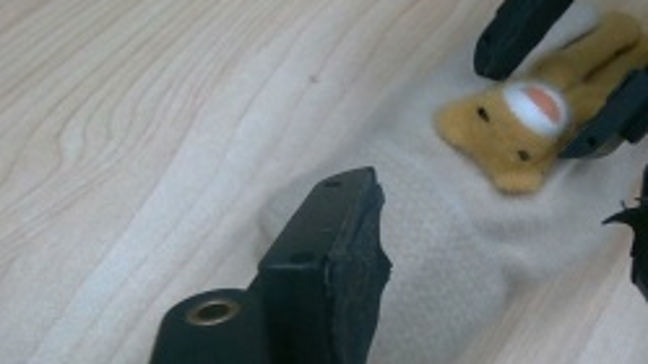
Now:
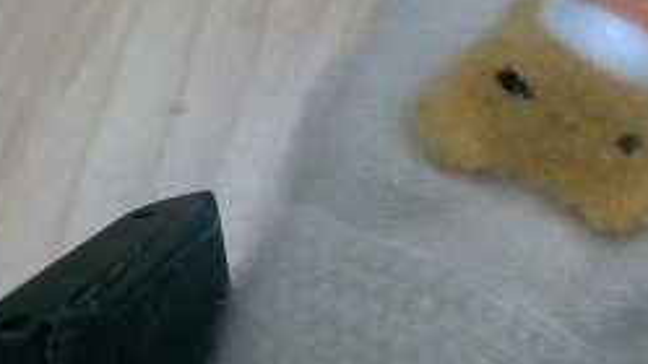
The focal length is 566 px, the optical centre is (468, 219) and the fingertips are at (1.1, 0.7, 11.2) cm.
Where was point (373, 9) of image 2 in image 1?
[435, 64]
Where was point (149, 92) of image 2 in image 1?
[303, 67]
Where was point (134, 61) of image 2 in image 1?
[299, 47]
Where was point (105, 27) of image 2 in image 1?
[290, 24]
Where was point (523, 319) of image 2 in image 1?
[453, 208]
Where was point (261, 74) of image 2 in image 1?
[365, 76]
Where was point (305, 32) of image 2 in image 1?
[396, 63]
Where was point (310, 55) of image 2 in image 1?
[396, 75]
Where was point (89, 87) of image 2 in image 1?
[272, 53]
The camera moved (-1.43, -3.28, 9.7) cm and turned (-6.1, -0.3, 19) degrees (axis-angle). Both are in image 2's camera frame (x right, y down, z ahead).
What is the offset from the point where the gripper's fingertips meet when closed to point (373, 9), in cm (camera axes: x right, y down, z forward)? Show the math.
Match in image 1: (435, 64)
Lens distortion: small
Without the rotation = (435, 64) rotated by (6.1, 0.3, -19) degrees = (376, 18)
Shift in y = 18 - 9 = 9 px, too small to triangulate
Estimated depth ≈ 14.5 cm
Right of the camera = (x - centre x) · depth / focal length = (373 - 468) · 14.5 / 566 = -2.4 cm
Down from the camera = (y - centre y) · depth / focal length = (9 - 219) · 14.5 / 566 = -5.4 cm
From the fingertips = (right, down, depth) - fingertips = (-2.4, -5.4, 14.5) - (1.1, 0.7, 11.2) = (-3.5, -6.1, 3.3) cm
Between the fingers? no
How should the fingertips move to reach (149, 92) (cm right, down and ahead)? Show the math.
Match in image 1: (303, 67)
Lens distortion: small
Without the rotation = (303, 67) rotated by (6.1, 0.3, -19) degrees = (250, 66)
Shift in x = 250 - 149 = 101 px
Pixels from centre = 250 - 468 = -218 px
Depth = (focal length · move right - pixels from centre · move ahead) / shift = (566 · (-1.43) - (-218) · 9.7) / 101 = (-809.38 - (-2114.6)) / 101 = 1305.22 / 101 = 12.9 cm
Right of the camera = (x - centre x) · depth / focal length = (149 - 468) · 12.9 / 566 = -7.3 cm
Down from the camera = (y - centre y) · depth / focal length = (92 - 219) · 12.9 / 566 = -2.9 cm
From the fingertips = (right, down, depth) - fingertips = (-7.3, -2.9, 12.9) - (1.1, 0.7, 11.2) = (-8.4, -3.6, 1.7) cm
Between the fingers? no
